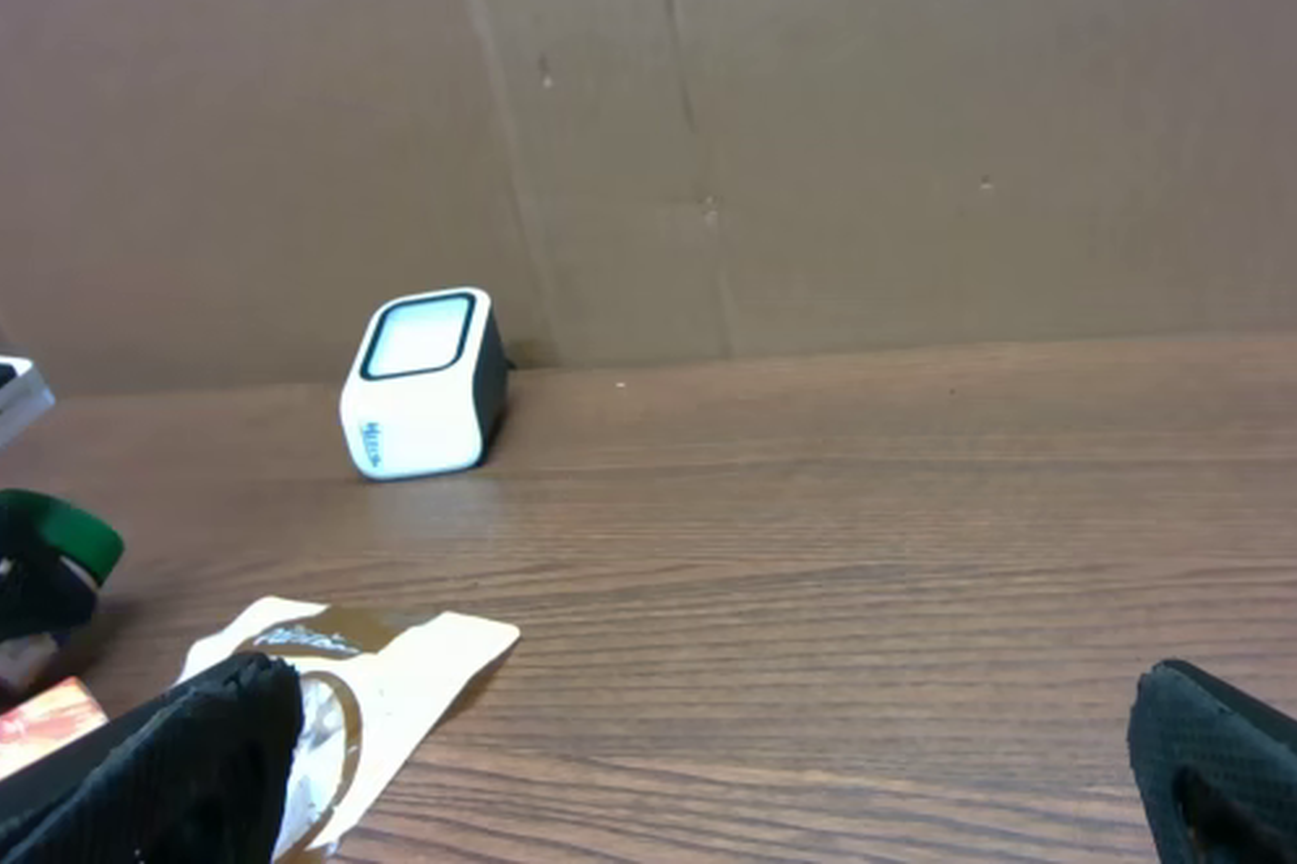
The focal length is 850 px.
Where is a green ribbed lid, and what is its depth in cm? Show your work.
Location: (79, 536)
Opposite edges: (16, 489), (114, 562)
Size in the image = √((114 − 16)² + (562 − 489)²) = 122 px
Physical size ≈ 5.7 cm
Distance = focal length × physical size ÷ size in the image = 850 × 5.7 ÷ 122 = 39.7 cm
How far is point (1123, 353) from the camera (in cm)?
56.1
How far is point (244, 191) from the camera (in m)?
0.701
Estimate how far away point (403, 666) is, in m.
0.390
